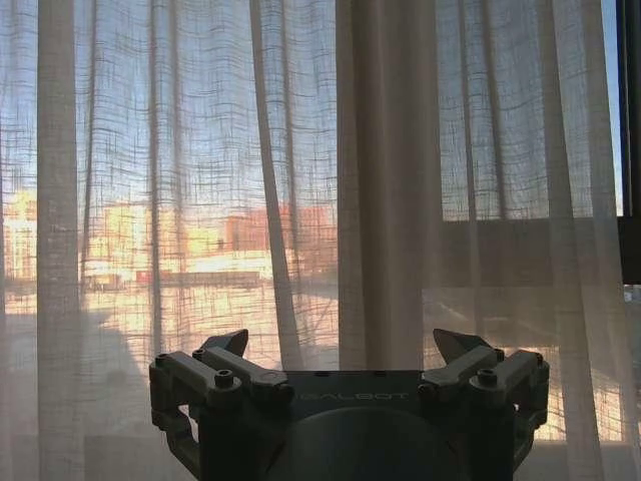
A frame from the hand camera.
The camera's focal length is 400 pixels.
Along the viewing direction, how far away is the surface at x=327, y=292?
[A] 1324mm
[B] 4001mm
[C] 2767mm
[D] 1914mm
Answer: [D] 1914mm
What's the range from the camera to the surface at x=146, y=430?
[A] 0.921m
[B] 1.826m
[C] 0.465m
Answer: [B] 1.826m
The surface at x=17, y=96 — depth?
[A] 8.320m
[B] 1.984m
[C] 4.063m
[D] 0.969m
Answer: [B] 1.984m
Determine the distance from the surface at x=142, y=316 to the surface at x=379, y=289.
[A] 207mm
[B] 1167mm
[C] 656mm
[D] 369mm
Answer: [B] 1167mm
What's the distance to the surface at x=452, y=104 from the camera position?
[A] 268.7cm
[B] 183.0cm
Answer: [B] 183.0cm
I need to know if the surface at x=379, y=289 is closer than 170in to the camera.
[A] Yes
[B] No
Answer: [A] Yes
